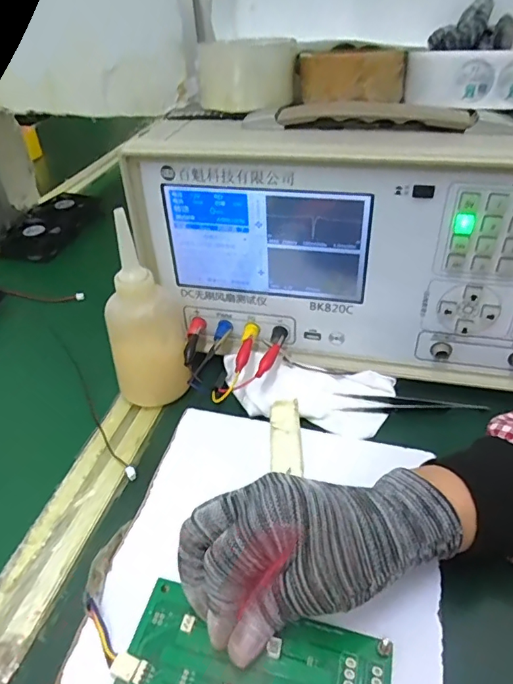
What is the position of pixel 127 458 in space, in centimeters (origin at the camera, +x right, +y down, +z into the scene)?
(-10.0, 9.0, 38.1)

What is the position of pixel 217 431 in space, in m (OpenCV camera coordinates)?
(-0.030, 0.069, 0.377)

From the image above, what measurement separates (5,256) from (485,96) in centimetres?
56.9

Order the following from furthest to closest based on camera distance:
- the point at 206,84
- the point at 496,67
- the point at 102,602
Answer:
the point at 206,84 → the point at 496,67 → the point at 102,602

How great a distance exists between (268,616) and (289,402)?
6.68 inches

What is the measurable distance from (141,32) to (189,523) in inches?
18.22

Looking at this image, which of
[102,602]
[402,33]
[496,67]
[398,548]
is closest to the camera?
[398,548]

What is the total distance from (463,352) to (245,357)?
0.176 m

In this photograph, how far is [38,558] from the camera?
0.323 metres

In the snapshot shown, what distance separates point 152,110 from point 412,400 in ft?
1.347

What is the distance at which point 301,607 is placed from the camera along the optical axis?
241 millimetres

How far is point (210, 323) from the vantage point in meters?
0.443

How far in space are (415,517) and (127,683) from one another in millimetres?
169

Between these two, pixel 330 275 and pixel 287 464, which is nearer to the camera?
pixel 287 464

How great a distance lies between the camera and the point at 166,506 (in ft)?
1.087

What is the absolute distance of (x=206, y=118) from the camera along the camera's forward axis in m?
0.406

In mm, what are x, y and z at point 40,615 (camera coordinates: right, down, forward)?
(-130, 164, 295)

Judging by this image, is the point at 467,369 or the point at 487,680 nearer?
the point at 487,680

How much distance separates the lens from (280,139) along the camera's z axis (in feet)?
1.157

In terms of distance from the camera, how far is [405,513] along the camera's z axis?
261mm

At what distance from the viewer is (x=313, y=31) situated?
24.11 inches

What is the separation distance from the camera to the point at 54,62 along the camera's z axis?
0.526 m

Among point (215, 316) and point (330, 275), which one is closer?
point (330, 275)
